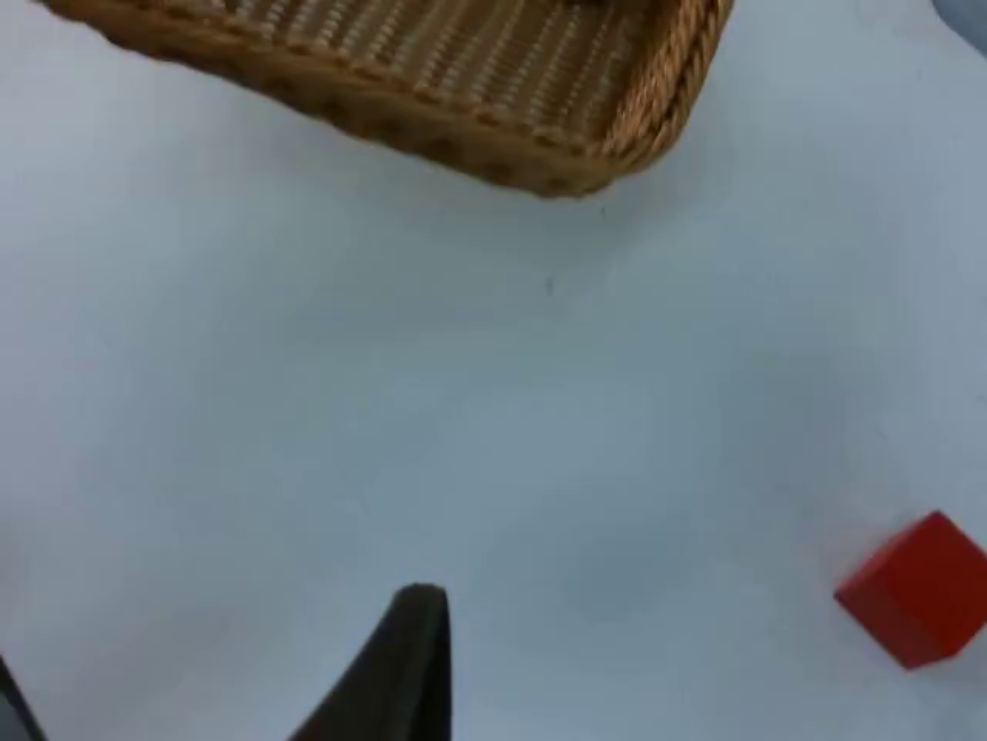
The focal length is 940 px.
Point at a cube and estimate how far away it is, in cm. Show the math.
Position in the image: (922, 588)
Edge pixels: (876, 641), (975, 542)
Span in pixels = sqrt((975 - 876)**2 + (641 - 542)**2) = 140 px
True span ~ 6.6 cm
Depth = focal length * true span / span in pixels = 940 * 6.6 / 140 = 44.3 cm
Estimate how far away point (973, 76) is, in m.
0.618
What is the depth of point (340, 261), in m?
0.535
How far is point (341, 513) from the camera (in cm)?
47.4
